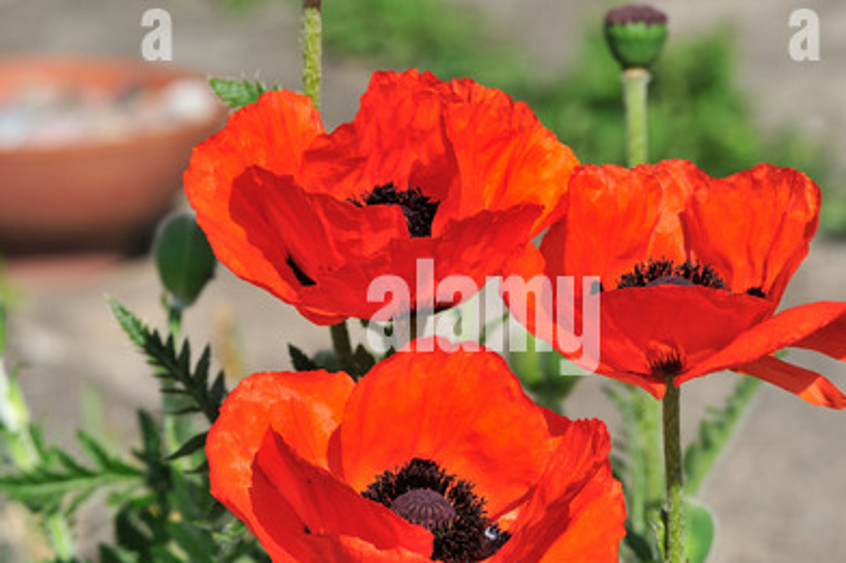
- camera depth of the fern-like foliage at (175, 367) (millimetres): 664
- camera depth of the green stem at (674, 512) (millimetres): 573
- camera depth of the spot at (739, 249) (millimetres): 601
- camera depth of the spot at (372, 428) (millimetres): 568
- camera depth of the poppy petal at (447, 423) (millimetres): 578
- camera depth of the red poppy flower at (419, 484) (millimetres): 586
